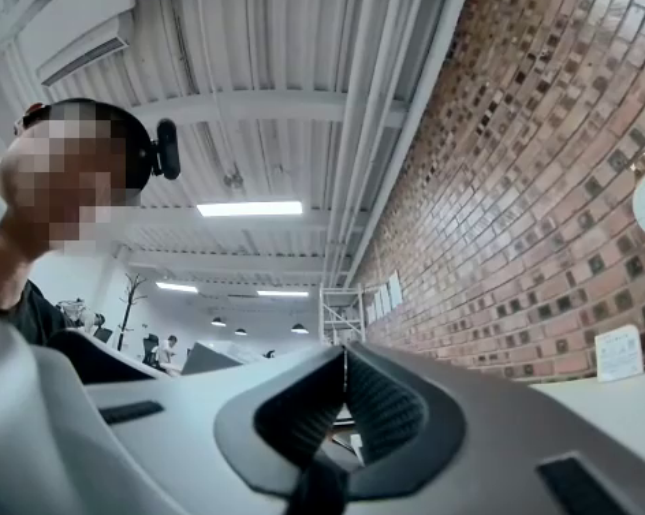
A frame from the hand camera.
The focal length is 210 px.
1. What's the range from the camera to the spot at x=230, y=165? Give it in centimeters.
229.8cm.
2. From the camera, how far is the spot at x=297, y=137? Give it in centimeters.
196.0cm.
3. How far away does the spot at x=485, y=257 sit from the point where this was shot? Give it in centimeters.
72.3cm.
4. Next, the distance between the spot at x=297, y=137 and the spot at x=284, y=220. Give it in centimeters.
131.0cm.
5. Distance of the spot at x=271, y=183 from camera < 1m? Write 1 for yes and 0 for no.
0
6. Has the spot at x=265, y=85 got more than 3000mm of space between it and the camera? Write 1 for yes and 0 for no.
0
